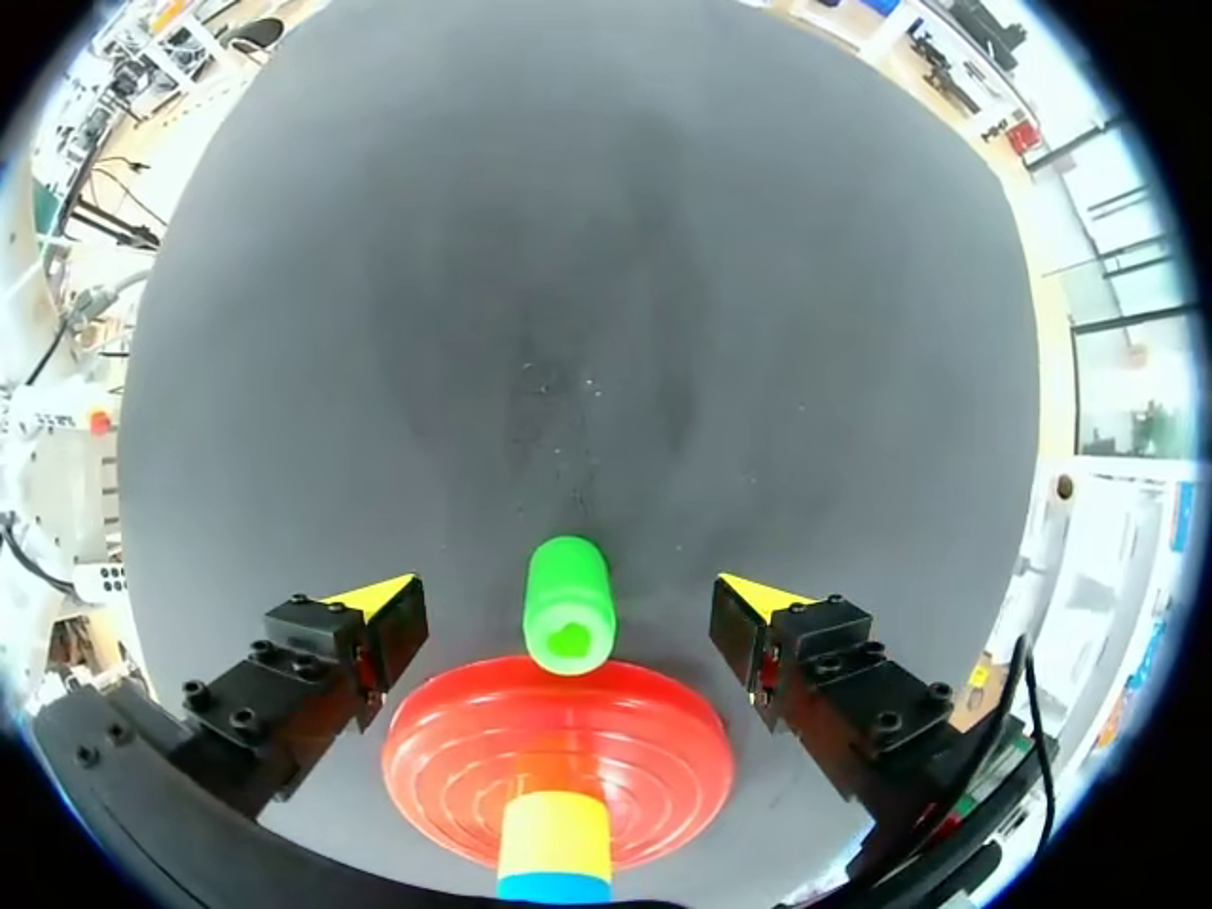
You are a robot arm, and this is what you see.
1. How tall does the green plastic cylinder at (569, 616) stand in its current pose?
2.2 inches
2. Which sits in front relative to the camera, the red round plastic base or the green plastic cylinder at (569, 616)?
the green plastic cylinder
